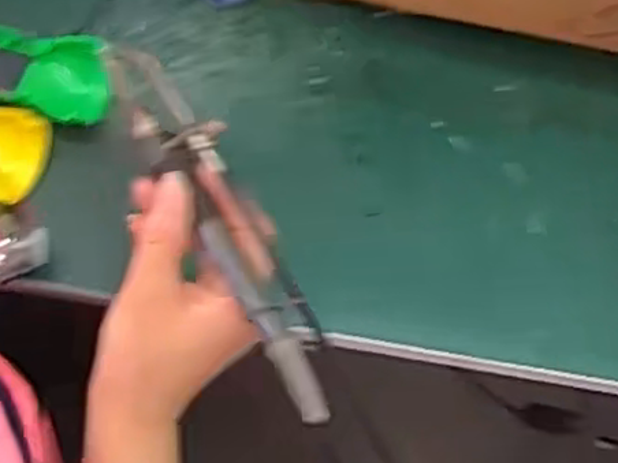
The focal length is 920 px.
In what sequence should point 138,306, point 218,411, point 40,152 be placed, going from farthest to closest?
point 218,411 → point 40,152 → point 138,306

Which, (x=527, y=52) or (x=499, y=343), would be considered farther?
(x=527, y=52)

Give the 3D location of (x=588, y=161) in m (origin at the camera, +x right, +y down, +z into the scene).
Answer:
(0.166, -0.043, 0.565)

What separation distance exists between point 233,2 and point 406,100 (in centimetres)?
12.4

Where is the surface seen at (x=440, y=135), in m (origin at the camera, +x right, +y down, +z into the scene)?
(0.079, -0.058, 0.560)

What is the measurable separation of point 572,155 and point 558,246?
5.9cm

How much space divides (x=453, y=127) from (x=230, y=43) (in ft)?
0.477

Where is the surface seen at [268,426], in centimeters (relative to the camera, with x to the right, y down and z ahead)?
(-5.1, 23.2, 113.4)

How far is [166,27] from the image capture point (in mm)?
554

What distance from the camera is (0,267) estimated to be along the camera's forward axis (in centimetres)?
47.2

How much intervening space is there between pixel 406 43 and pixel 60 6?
21.9cm

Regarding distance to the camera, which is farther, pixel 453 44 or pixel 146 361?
pixel 453 44

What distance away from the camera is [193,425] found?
114.1cm

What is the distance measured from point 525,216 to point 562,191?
0.029 meters

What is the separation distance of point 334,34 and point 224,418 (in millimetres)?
680

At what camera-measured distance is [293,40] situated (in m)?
0.562

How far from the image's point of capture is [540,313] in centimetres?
53.1

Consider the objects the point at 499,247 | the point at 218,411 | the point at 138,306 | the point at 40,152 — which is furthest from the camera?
the point at 218,411

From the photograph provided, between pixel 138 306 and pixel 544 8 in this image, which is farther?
pixel 544 8

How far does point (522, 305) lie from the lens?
0.530 metres

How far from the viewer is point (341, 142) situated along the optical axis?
0.547m

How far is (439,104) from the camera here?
0.566 m

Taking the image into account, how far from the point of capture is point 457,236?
1.766 feet
